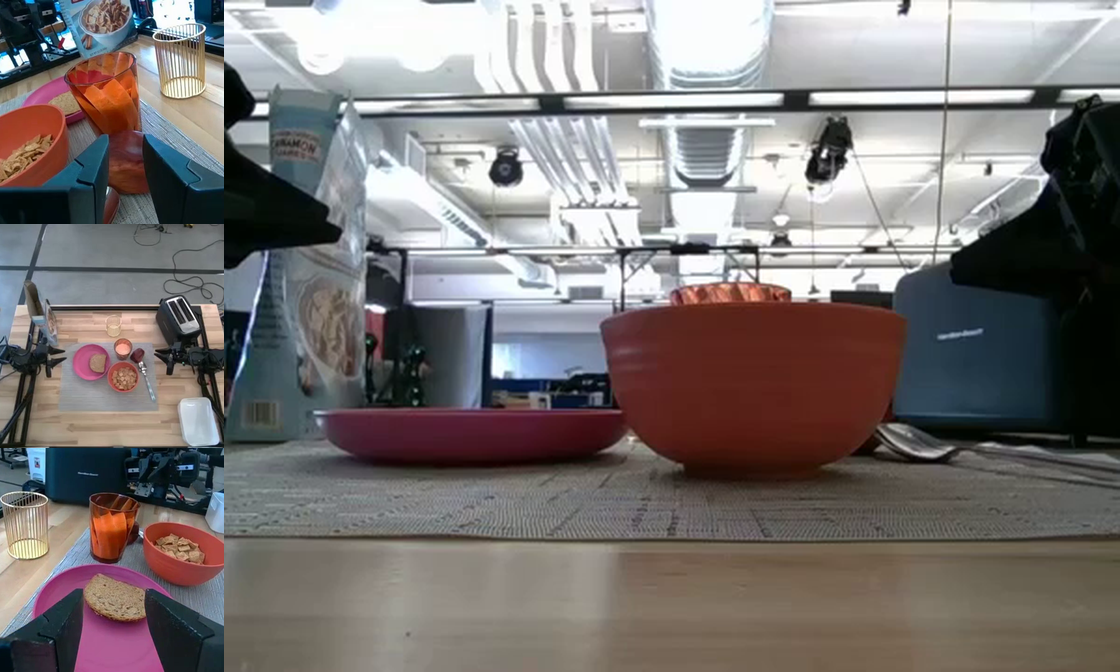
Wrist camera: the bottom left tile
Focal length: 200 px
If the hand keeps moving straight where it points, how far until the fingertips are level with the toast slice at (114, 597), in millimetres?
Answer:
153 mm
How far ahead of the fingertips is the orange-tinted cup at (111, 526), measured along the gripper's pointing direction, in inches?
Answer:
9.3 in
